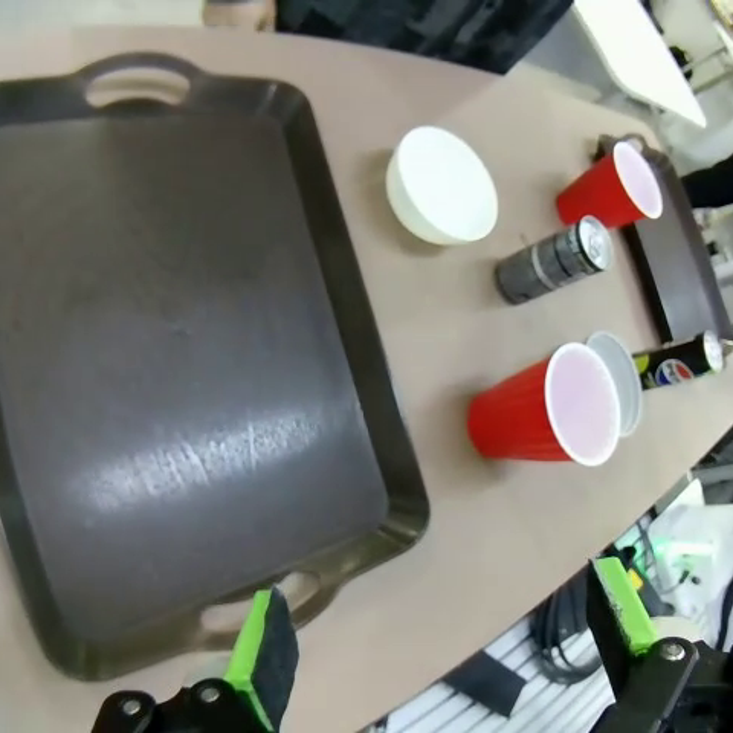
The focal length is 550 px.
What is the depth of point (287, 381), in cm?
41.0
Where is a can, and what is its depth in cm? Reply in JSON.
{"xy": [576, 252], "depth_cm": 49.2}
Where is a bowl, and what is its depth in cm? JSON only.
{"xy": [440, 190], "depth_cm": 49.0}
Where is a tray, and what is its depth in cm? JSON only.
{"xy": [193, 435], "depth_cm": 35.1}
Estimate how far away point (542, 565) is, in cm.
54.3
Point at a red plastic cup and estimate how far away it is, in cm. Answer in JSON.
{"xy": [617, 191], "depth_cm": 58.5}
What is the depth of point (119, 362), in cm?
32.3
